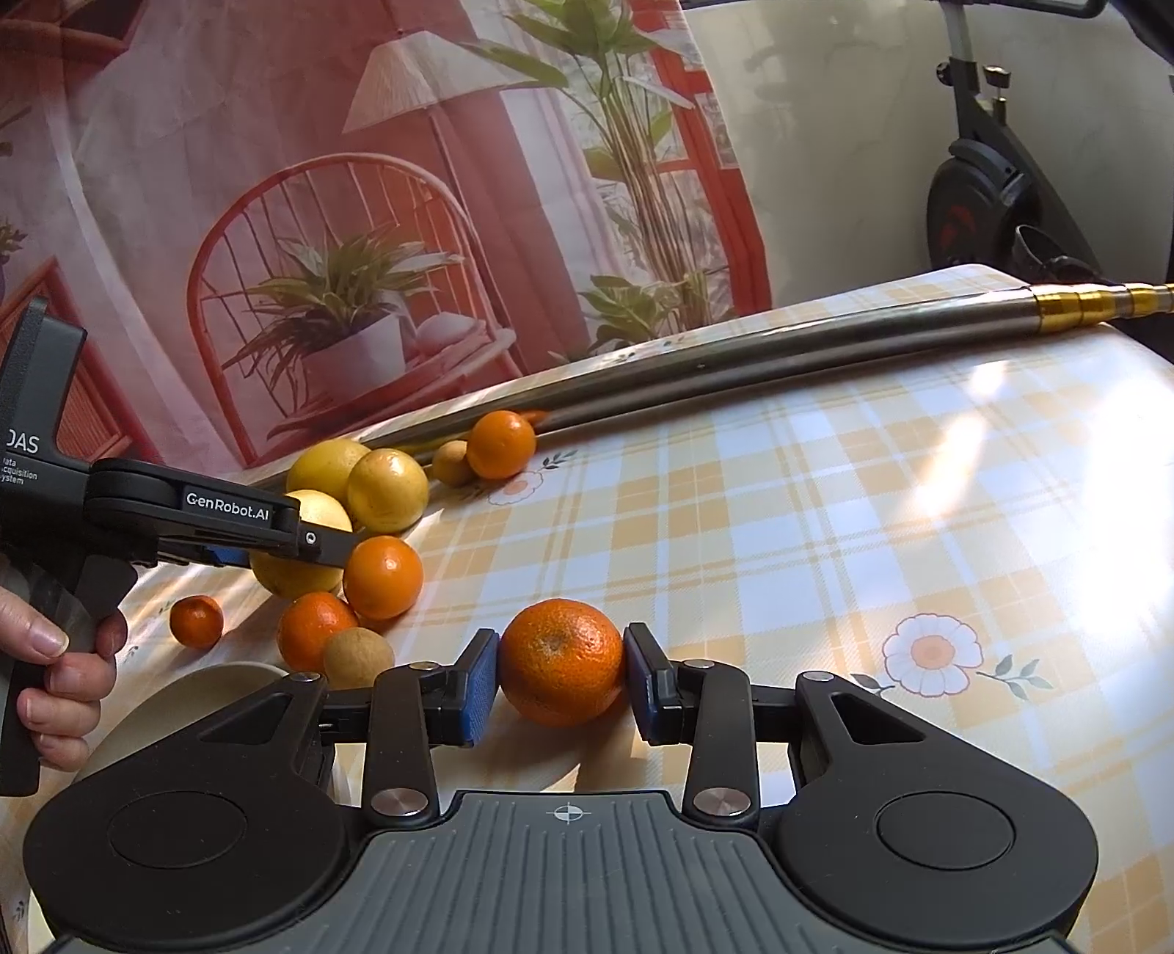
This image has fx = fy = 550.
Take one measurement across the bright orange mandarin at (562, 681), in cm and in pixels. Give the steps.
True size ≈ 3.2 cm
Opposite edges: (562, 599), (562, 728)
Apparent size = 728 - 599 = 129 px
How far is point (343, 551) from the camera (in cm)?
22.4
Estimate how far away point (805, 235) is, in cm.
106.9
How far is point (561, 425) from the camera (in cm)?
30.6
